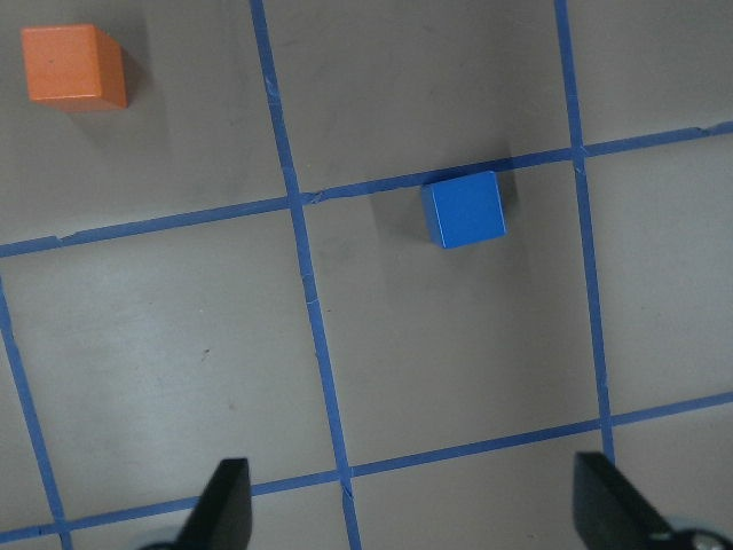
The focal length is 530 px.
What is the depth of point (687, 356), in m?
0.48
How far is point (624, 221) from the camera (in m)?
0.46
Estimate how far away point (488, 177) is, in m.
0.39
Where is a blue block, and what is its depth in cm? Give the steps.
Location: (464, 214)
Edges: (426, 219), (500, 202)
Span in the image = sqrt((500 - 426)^2 + (219 - 202)^2) = 76 px
True span ≈ 5.8 cm
Depth = focal length * true span / span in the image = 530 * 5.8 / 76 = 40.4 cm
